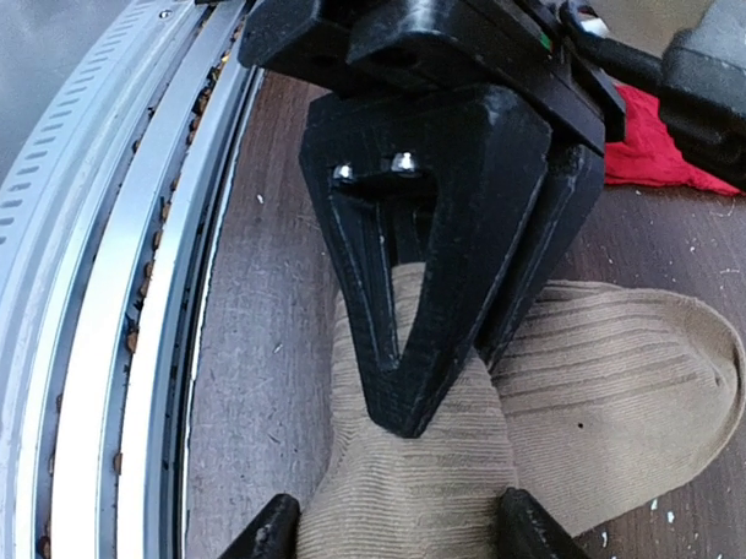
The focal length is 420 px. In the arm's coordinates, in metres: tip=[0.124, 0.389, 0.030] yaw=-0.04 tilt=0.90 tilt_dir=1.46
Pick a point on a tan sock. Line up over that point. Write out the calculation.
Tan sock: pixel (401, 514)
Going straight down, the gripper lands at: (400, 515)
Error right in the picture ≈ -0.001 m
Error up in the picture ≈ 0.001 m
Picture right, in the arm's axes = (cos(yaw), sin(yaw)) = (cos(-0.04), sin(-0.04)) = (0.999, -0.040)
Picture up, in the arm's axes = (-sin(yaw), cos(yaw)) = (0.040, 0.999)
Move = error right · picture right + error up · picture up = -0.001 · (0.999, -0.040) + 0.001 · (0.040, 0.999) = (-0.001, 0.001) m
Target = tip + move = (0.124, 0.389) + (-0.001, 0.001) = (0.123, 0.390) m
Distance to move = √((-0.001)² + 0.001²) = 0.001 m
Lined up already (within 0.02 m)? 0.001 < 0.02, so yes
